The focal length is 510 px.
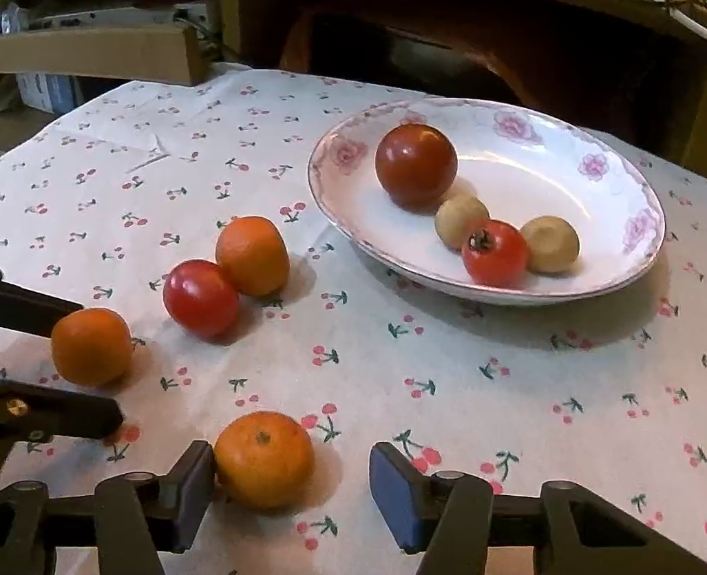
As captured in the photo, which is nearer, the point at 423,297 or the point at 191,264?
the point at 191,264

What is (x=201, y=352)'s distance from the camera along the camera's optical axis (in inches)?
8.00

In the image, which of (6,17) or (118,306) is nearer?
(118,306)

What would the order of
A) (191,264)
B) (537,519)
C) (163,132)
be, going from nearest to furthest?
(537,519) < (191,264) < (163,132)

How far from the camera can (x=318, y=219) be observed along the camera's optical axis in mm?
267

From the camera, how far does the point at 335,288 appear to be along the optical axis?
0.756 ft

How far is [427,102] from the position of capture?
30.7cm

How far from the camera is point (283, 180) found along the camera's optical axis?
0.298 m

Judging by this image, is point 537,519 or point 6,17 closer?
point 537,519

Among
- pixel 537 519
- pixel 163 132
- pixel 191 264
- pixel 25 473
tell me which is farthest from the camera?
pixel 163 132

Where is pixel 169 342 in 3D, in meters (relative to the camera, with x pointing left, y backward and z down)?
(0.078, -0.207, 0.023)

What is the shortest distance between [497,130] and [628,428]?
0.666 feet

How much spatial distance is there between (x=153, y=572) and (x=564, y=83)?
476 mm

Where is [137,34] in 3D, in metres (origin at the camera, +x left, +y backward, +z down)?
(0.196, -0.410, -0.246)

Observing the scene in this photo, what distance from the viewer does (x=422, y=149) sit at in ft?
0.808

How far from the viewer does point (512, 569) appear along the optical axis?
0.133 metres

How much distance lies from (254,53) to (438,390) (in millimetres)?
392

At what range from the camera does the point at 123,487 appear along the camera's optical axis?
0.083m

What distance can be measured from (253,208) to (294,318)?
88mm

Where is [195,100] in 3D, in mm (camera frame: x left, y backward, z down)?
(130, -400, -162)

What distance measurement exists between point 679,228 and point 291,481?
0.911 ft

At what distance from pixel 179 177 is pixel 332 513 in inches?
9.11

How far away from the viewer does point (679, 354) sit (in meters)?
0.200
